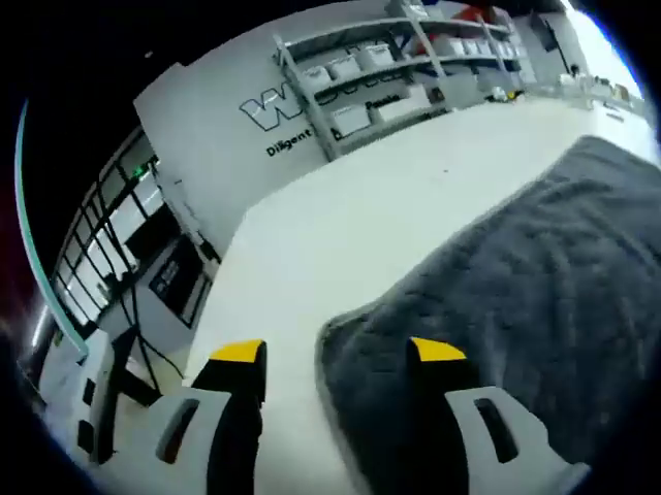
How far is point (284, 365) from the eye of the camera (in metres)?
0.17

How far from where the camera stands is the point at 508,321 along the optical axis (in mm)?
106

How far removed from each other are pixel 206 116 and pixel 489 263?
8.882ft

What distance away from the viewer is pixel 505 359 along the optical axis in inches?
3.51

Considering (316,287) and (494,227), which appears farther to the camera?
(316,287)

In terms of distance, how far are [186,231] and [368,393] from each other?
2.31 metres

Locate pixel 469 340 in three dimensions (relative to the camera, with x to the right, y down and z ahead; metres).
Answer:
(0.086, 0.060, 0.112)

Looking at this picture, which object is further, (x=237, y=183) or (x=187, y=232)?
(x=237, y=183)

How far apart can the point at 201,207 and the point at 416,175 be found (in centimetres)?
238.6

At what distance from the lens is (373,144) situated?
812mm

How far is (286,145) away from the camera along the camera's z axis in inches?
88.87

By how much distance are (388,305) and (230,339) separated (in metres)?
0.20

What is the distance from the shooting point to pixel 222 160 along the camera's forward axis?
205.3 centimetres

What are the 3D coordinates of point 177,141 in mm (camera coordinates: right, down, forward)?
(-1748, -1167, 1741)

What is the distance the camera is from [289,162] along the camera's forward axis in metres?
2.34

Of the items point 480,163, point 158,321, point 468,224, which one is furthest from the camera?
point 158,321

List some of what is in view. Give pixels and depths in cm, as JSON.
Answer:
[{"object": "towel", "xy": [516, 299], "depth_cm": 11.3}, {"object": "bench", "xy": [342, 228], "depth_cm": 33.8}]

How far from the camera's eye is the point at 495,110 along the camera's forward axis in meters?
0.62
